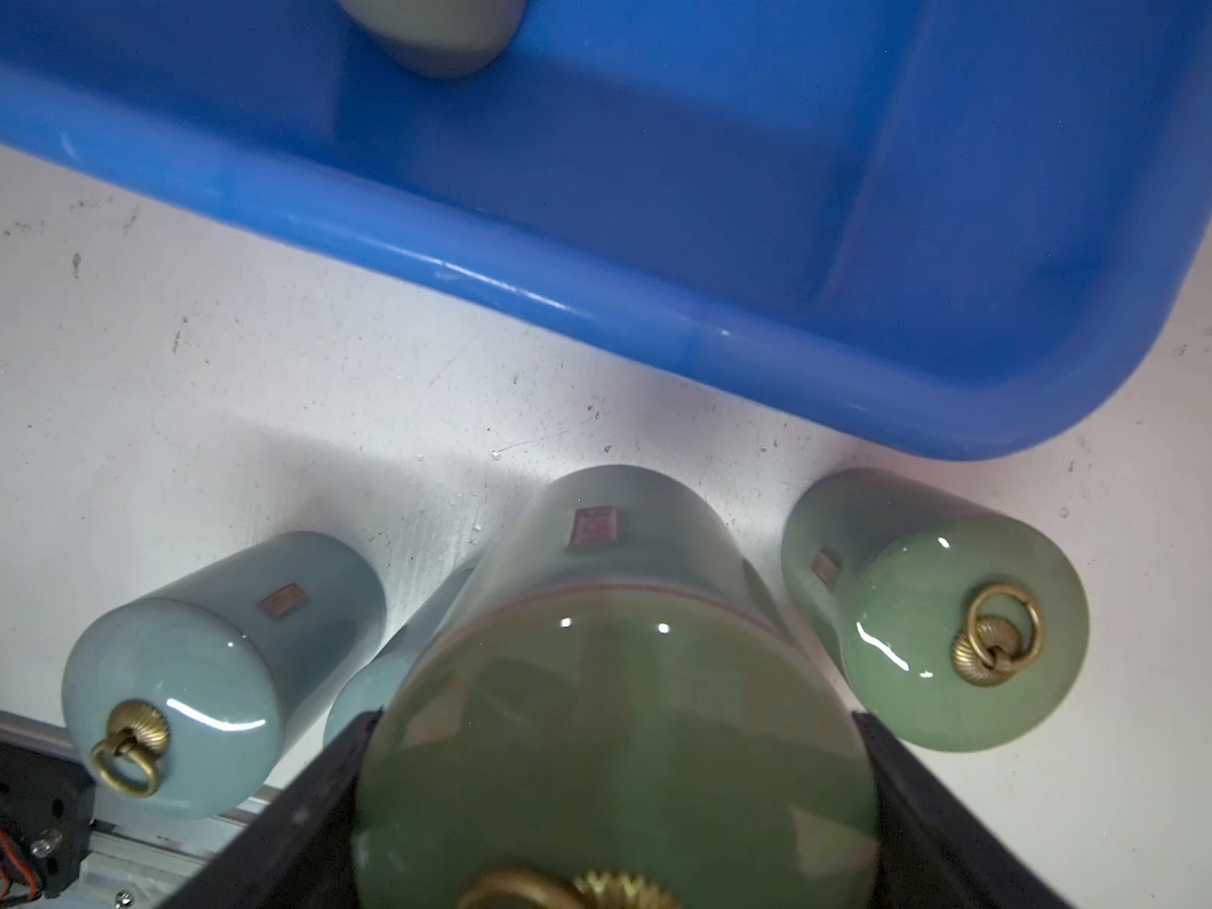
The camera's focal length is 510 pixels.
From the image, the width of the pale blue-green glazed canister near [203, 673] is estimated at seven centimetres.
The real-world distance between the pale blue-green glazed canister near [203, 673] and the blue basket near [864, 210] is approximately thirty-one centimetres.
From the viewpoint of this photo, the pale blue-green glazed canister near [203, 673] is eighteen centimetres away.
